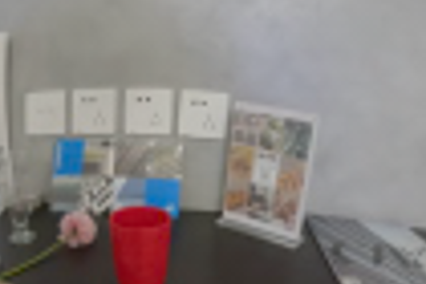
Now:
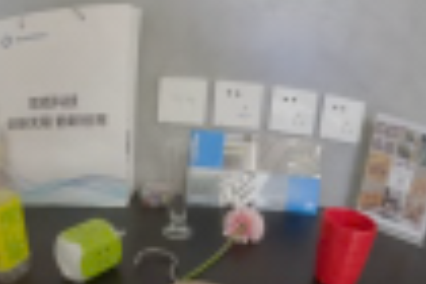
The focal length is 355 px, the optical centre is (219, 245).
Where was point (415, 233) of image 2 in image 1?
[287, 233]
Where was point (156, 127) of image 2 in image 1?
[25, 140]
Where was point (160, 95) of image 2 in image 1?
[26, 110]
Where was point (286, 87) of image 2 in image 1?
[139, 87]
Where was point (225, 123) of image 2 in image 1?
[83, 131]
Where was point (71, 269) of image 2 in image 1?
out of view
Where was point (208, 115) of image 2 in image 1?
[68, 124]
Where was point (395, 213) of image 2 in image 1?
[264, 212]
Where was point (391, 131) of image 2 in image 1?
[252, 120]
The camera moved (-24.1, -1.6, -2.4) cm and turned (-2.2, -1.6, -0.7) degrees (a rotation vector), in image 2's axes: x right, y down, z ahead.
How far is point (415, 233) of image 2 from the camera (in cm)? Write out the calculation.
In image 1: (287, 233)
Lens distortion: too large to triangulate
Depth ≈ 59.9 cm
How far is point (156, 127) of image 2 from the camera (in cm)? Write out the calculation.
In image 1: (25, 140)
Lens distortion: too large to triangulate
Depth ≈ 62.6 cm
